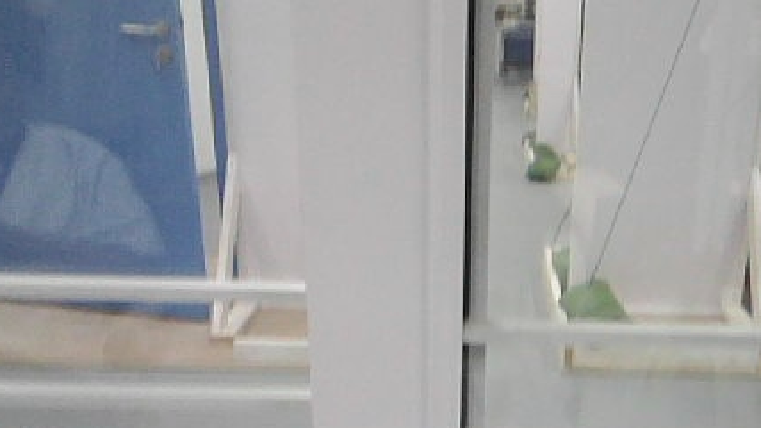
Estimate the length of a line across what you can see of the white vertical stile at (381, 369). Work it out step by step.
Physical size ≈ 7.9 cm
Opposite edges: (310, 369), (460, 369)
Size in the image = 460 − 310 = 150 px
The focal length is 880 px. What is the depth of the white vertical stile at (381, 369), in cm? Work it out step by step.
Depth = focal length × physical size ÷ size in the image = 880 × 7.9 ÷ 150 = 46.3 cm
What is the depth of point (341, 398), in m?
0.466
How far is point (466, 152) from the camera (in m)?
0.450
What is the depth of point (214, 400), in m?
0.533
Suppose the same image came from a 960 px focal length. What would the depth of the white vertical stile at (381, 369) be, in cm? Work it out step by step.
Depth = focal length × physical size ÷ size in the image = 960 × 7.9 ÷ 150 = 50.6 cm
